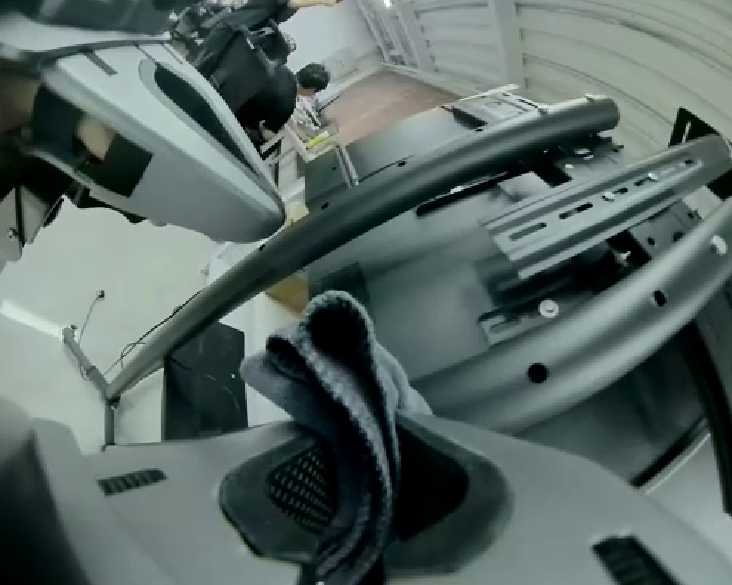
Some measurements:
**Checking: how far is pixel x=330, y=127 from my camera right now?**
That's 2072 mm.

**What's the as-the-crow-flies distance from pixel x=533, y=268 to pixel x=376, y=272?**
Best guess: 171 mm.

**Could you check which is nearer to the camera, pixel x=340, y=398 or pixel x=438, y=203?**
Pixel x=340, y=398, it seems.

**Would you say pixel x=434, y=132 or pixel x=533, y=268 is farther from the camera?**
Pixel x=434, y=132 is more distant.

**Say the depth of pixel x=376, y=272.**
I'd say 275 mm.

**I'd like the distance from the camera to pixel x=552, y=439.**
Looks like 145 mm.

